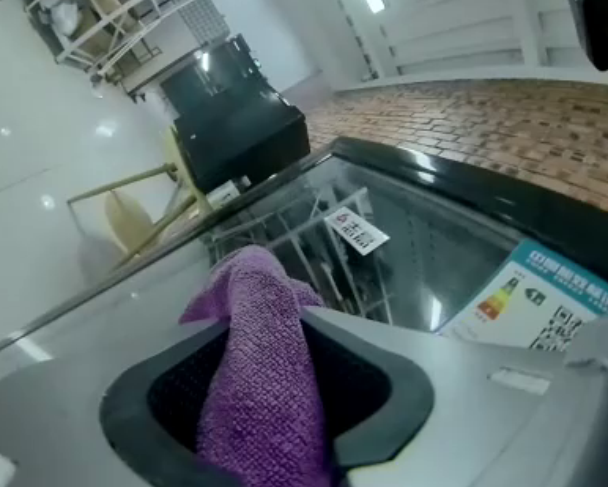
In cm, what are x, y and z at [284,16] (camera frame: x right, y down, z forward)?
(-13.5, -329.5, 250.3)

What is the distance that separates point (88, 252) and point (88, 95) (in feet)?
5.783

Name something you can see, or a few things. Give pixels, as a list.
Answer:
- glass door [421,241]

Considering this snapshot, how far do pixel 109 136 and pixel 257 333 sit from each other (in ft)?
7.987

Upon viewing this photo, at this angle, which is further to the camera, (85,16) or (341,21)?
(341,21)

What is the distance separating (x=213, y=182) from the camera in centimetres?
81.2

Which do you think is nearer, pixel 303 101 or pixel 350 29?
pixel 350 29

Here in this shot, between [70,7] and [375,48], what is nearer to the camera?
[70,7]

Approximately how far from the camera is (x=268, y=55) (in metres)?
2.801

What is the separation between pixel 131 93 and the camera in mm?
2397

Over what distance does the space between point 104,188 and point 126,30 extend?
201.1 cm

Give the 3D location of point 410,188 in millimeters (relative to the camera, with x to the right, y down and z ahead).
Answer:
(87, -41, 186)

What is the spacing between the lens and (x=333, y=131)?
64.95 inches

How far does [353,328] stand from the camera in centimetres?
8.9

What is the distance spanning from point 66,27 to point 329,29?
281.9 centimetres

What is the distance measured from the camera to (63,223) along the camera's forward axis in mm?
800

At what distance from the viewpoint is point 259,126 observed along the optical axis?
798mm

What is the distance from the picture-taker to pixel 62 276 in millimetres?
707
